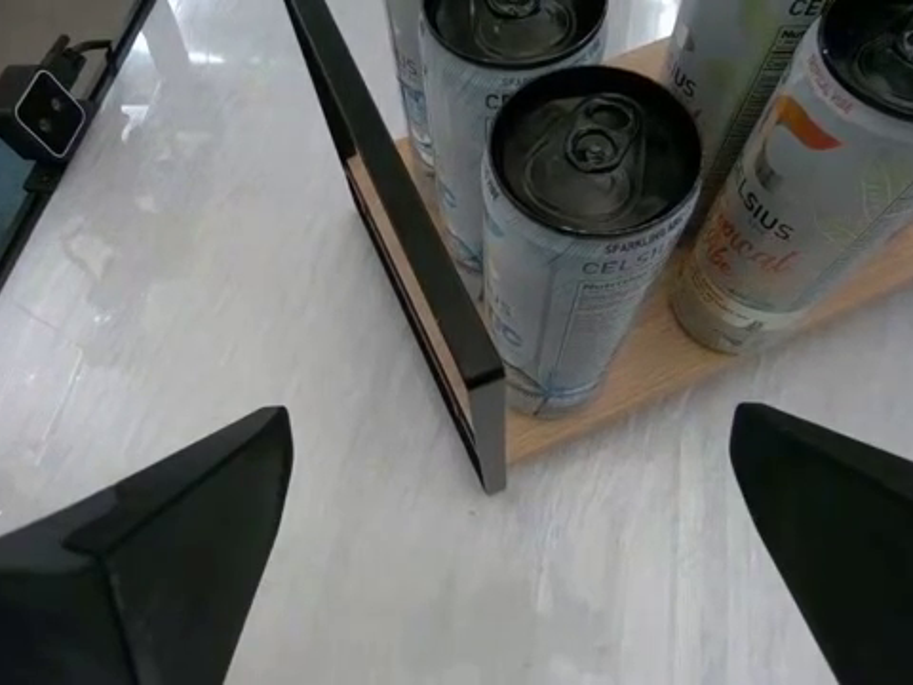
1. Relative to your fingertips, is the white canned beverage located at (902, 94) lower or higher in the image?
higher
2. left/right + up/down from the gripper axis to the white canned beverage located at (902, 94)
right 10.7 cm / up 6.1 cm
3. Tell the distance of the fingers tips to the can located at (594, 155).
8.6 cm
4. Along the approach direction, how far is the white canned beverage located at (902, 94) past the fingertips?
7.9 cm
